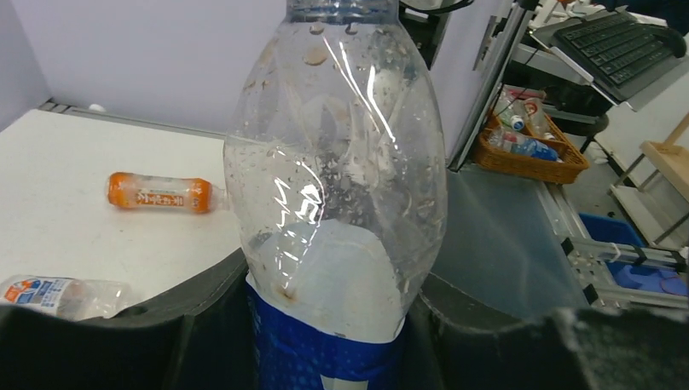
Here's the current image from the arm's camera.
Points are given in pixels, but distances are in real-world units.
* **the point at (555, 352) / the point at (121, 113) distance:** 109.8 cm
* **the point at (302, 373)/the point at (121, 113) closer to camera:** the point at (302, 373)
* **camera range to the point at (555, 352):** 3.5 cm
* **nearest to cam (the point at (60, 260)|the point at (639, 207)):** the point at (60, 260)
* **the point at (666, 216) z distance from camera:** 207.8 cm
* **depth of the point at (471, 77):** 84.3 cm
